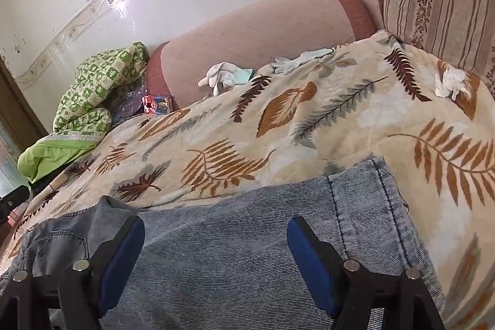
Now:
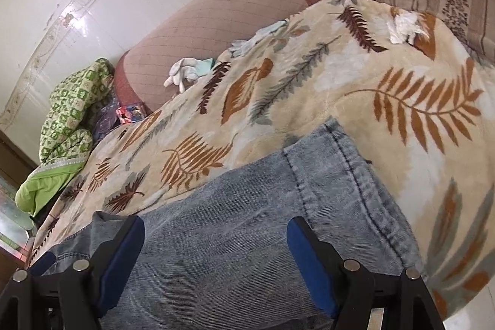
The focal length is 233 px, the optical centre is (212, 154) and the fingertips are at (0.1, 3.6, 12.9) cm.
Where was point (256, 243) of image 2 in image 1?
[291, 266]
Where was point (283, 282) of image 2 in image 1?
[317, 311]
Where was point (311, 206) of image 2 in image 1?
[349, 238]
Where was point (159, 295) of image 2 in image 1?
[165, 301]
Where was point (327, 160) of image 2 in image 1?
[369, 196]
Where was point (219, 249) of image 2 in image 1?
[246, 266]
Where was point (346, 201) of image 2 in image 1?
[383, 239]
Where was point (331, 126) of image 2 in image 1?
[378, 163]
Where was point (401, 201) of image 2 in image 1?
[430, 248]
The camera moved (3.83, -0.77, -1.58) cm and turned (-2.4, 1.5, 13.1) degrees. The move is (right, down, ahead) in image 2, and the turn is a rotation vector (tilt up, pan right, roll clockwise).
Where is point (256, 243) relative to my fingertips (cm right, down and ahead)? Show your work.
Same point in image 1: (291, 266)
Lens distortion: too large to triangulate
Depth ≈ 18.0 cm
Right of the camera ≈ 3.6 cm
Down from the camera ≈ 7.3 cm
Offset = (right, down, depth) − fingertips = (3.6, 7.3, 18.0) − (0.1, 3.6, 12.9) = (3.5, 3.7, 5.1) cm
Would closing now pinch that exact spot? no
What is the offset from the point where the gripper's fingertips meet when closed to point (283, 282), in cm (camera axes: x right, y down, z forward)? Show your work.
Same point in image 1: (317, 311)
Lens distortion: too large to triangulate
Depth ≈ 13.8 cm
Right of the camera ≈ 4.9 cm
Down from the camera ≈ 8.9 cm
Offset = (right, down, depth) − fingertips = (4.9, 8.9, 13.8) − (0.1, 3.6, 12.9) = (4.8, 5.3, 0.9) cm
Would closing now pinch that exact spot? no
